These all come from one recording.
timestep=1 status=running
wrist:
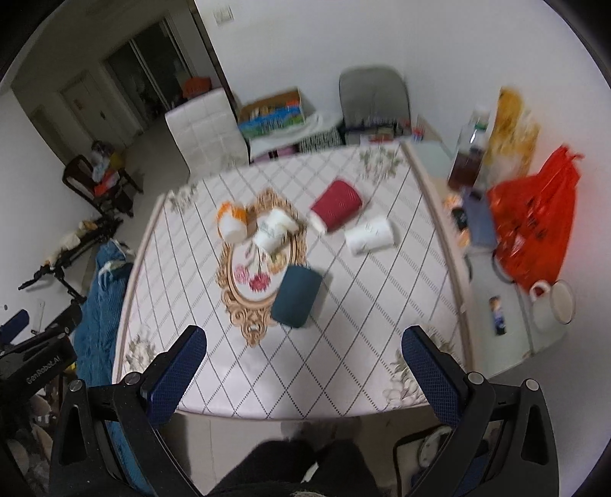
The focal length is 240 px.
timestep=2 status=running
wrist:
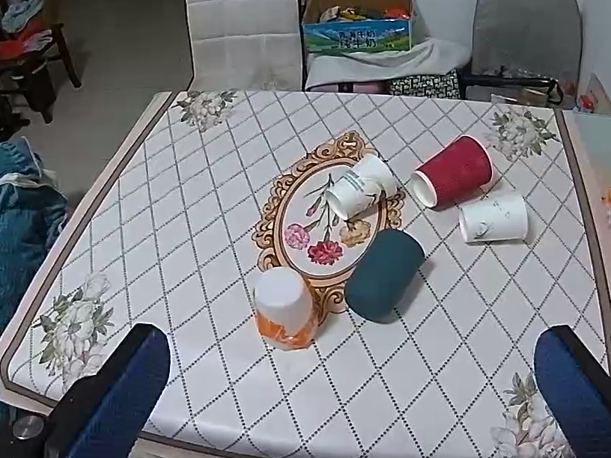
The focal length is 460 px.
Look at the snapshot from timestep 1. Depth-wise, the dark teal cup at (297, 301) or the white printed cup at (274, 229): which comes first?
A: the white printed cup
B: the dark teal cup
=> B: the dark teal cup
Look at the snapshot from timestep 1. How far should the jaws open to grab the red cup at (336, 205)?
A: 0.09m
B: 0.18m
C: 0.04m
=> A: 0.09m
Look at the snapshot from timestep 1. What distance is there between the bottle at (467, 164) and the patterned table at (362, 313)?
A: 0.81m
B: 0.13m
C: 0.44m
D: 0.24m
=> C: 0.44m
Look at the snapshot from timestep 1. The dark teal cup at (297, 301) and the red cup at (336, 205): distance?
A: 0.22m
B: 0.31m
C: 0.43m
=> A: 0.22m
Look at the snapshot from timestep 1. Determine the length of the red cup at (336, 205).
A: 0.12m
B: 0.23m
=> A: 0.12m
